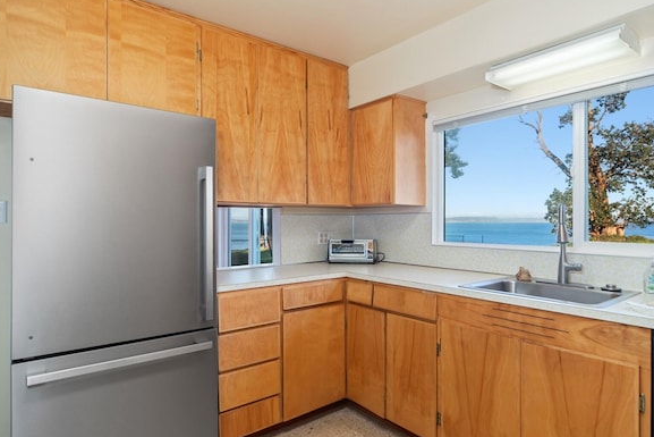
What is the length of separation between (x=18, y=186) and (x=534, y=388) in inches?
88.4

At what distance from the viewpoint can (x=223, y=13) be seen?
221 centimetres

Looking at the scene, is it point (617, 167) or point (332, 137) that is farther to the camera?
point (332, 137)

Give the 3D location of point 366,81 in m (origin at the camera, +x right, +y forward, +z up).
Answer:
(0.30, 2.83, 1.02)

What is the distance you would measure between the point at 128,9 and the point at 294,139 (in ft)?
3.87

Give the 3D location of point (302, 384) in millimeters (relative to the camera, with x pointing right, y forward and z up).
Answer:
(-155, 2324, -1032)

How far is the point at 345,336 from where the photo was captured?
2.53m

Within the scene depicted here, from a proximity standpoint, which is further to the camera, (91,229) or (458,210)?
(458,210)

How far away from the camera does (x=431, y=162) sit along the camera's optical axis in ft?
9.34

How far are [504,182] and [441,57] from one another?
0.91 metres

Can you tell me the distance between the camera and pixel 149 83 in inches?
81.4

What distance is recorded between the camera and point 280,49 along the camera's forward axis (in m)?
2.61

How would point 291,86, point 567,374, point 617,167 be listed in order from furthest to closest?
point 291,86
point 617,167
point 567,374

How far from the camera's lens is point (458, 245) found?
8.63 feet

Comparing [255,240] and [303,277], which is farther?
[255,240]

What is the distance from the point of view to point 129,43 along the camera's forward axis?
6.61ft

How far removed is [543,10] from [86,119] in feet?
7.04

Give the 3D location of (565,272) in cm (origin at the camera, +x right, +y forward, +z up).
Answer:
(129, 203, -29)

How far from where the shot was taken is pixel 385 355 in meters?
2.27

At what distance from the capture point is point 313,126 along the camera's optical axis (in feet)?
9.10

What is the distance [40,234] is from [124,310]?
44 centimetres

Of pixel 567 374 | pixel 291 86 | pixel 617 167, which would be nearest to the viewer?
pixel 567 374

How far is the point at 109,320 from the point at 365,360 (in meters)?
1.51
